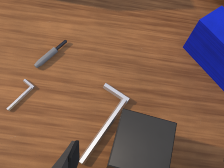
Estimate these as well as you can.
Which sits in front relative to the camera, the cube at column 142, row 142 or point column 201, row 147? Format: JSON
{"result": "cube at column 142, row 142"}
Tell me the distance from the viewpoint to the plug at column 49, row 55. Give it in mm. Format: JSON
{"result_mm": 281}
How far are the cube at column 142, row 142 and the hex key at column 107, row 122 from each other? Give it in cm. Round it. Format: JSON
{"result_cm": 6}
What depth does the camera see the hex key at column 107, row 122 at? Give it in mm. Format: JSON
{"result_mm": 252}
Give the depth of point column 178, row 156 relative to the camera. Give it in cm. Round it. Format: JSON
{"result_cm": 25}
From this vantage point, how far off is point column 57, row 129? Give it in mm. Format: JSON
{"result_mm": 253}
